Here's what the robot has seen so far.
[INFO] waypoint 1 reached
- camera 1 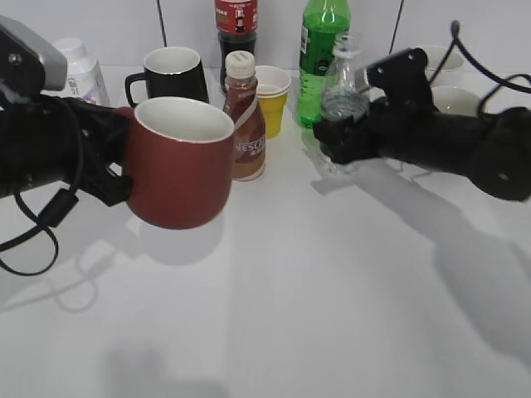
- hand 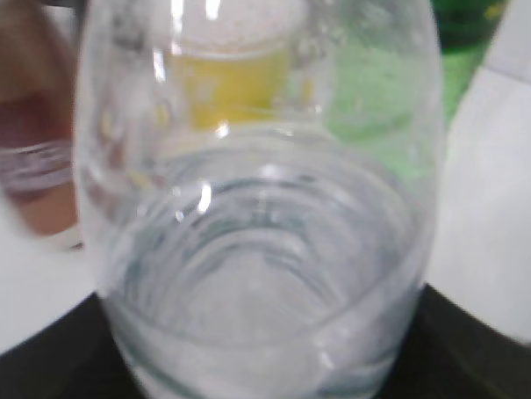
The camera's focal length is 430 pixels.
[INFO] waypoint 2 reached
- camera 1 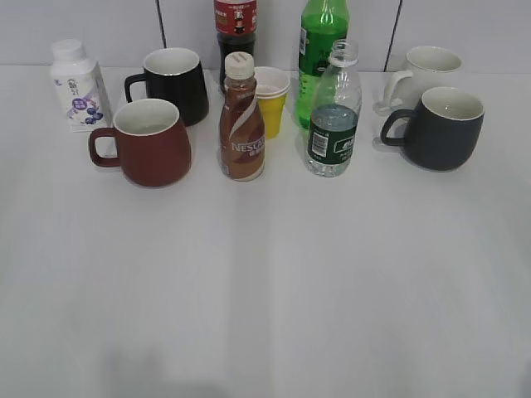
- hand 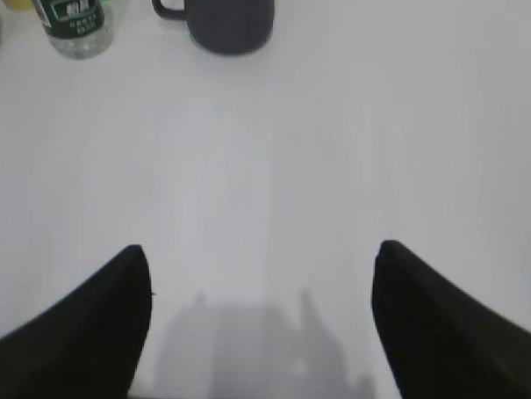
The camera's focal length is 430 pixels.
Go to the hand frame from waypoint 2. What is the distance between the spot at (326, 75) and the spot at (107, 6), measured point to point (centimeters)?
Straight line: 25.0 centimeters.

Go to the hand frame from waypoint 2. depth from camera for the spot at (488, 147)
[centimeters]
35.2 centimeters from the camera.

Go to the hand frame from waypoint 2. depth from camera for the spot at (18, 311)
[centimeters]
I'd estimate 28.6 centimeters.

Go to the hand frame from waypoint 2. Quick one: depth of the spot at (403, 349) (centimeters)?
The spot at (403, 349) sits about 10.1 centimeters away.

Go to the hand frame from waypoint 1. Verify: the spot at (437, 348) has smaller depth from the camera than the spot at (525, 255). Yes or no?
yes

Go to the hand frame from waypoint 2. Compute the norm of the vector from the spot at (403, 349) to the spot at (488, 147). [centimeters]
Roughly 30.3 centimeters.

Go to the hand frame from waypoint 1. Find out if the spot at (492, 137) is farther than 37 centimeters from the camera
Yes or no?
no

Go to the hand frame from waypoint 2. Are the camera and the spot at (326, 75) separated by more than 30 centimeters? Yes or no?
yes

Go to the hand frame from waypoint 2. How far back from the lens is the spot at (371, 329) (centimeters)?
Close to 27.8 centimeters.

